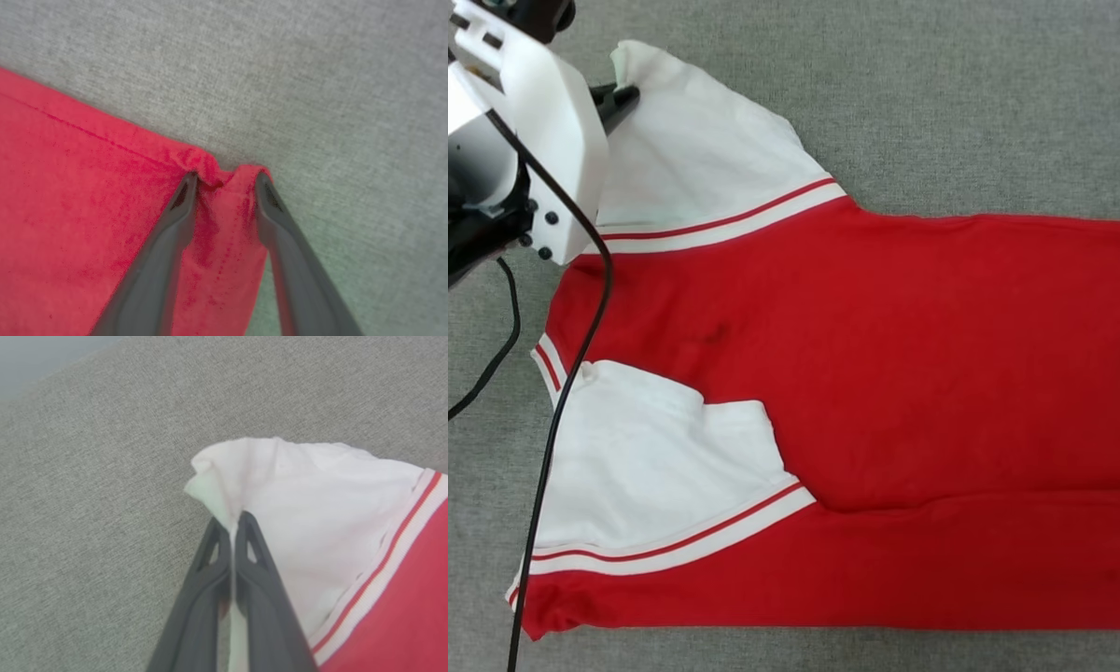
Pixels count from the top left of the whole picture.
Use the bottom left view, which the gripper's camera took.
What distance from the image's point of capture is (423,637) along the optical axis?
0.158 meters

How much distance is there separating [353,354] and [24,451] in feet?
0.760

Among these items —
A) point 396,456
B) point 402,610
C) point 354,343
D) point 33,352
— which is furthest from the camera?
point 33,352

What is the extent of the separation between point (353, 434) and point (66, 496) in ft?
0.592

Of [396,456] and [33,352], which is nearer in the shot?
[396,456]

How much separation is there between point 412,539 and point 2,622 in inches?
9.12

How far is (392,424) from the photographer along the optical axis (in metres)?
0.196

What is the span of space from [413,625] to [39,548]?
0.211 m

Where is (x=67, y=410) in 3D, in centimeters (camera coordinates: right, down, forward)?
(-10.6, -6.4, 22.1)

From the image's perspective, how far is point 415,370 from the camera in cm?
20.8

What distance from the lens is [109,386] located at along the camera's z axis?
0.225 metres

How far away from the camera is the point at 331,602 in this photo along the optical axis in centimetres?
16.9

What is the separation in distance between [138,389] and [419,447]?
0.188 metres

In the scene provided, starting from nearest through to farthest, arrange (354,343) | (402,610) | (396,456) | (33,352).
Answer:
(402,610) → (396,456) → (354,343) → (33,352)

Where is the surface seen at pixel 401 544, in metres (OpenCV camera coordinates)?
(0.101, 0.023, 0.174)

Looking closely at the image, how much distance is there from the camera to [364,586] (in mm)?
171

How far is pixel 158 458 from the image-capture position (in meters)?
0.201

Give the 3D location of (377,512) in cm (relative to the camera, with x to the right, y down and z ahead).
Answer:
(8.7, 0.5, 17.4)

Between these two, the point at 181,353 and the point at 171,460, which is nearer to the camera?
the point at 171,460

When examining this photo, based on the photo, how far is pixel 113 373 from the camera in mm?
229

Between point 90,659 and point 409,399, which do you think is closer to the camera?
point 90,659

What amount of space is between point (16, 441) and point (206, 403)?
0.420 ft

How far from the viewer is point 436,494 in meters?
0.179
